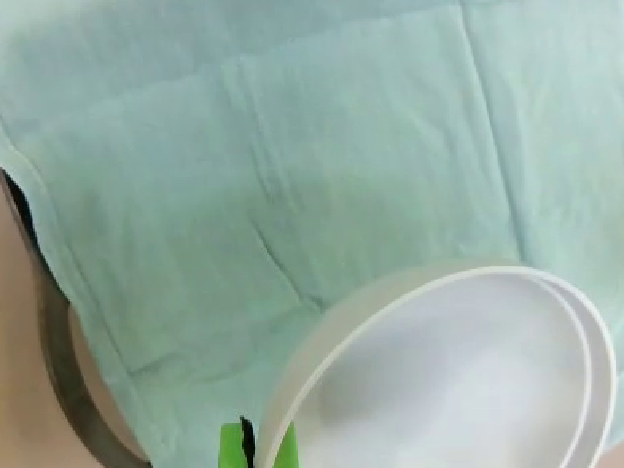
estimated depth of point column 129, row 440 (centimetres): 22.9
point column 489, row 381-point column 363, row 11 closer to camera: point column 489, row 381
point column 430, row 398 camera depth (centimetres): 18.5
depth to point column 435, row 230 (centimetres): 25.2
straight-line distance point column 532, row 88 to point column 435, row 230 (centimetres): 8.1
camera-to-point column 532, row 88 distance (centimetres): 24.8
